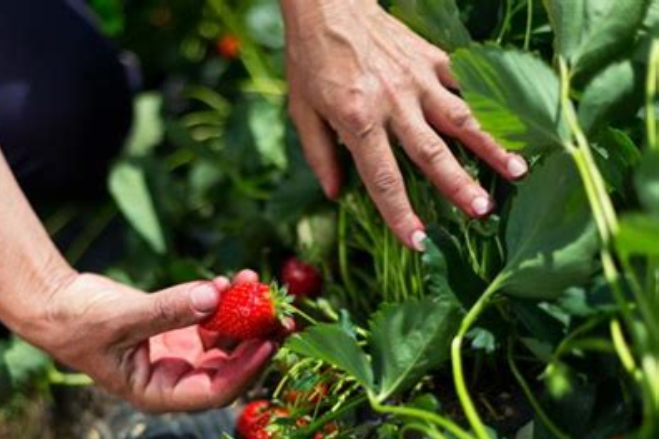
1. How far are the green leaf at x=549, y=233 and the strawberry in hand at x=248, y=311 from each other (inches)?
About 6.5 in
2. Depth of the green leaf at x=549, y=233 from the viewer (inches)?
About 30.6 in
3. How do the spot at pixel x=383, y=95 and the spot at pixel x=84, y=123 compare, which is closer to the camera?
The spot at pixel x=383, y=95
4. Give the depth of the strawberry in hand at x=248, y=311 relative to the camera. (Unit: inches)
About 34.5 in
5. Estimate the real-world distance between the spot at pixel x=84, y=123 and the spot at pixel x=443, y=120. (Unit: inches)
About 14.3 in
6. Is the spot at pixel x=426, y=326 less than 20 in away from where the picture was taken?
Nope
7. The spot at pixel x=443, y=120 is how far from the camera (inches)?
About 35.4 in
